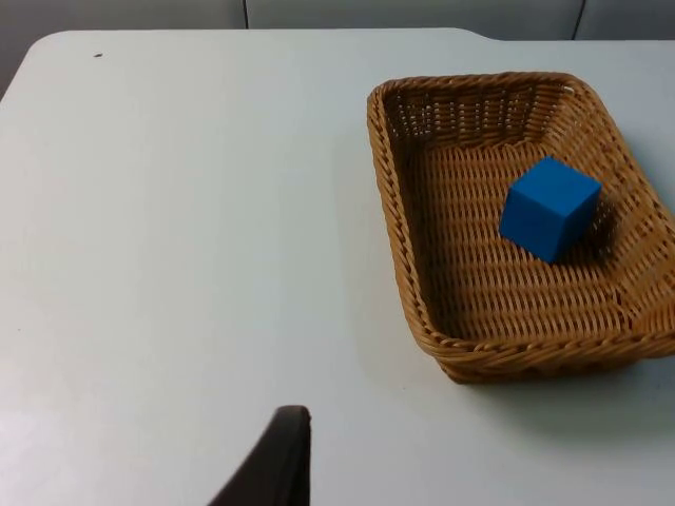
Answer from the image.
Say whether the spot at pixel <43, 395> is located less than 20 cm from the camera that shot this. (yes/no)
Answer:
No
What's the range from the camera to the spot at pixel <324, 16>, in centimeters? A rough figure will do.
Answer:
The spot at pixel <324, 16> sits about 79 cm away.
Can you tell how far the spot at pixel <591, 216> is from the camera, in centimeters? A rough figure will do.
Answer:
Depth: 50 cm.
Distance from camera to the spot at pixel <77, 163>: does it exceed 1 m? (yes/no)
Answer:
No
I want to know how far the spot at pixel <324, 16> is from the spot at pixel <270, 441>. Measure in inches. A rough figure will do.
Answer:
Just about 30 in.
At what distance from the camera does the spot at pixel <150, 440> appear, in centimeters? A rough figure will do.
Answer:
It's 42 cm away.
